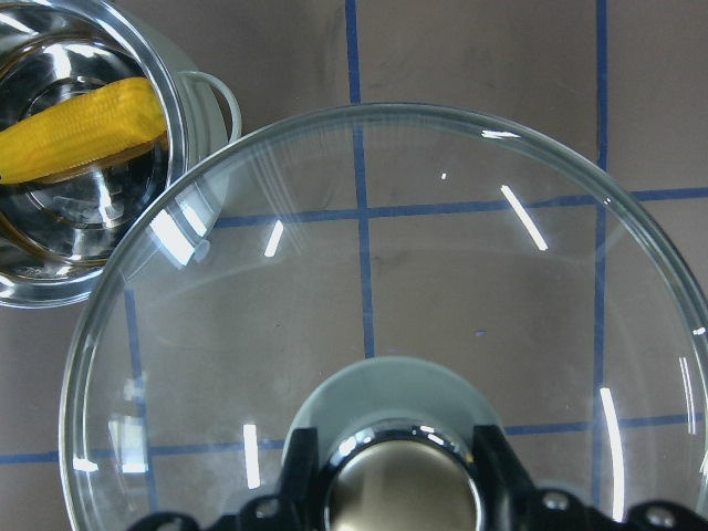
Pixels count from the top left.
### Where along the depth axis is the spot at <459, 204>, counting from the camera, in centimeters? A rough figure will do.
49 centimeters.

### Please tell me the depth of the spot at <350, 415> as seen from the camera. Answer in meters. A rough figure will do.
0.15 meters.

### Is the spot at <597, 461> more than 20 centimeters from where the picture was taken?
Yes.

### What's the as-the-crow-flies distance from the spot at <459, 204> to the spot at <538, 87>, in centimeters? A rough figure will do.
13 centimeters.

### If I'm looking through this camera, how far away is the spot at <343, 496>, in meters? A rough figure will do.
0.13 meters.

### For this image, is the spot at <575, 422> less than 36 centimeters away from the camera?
No.

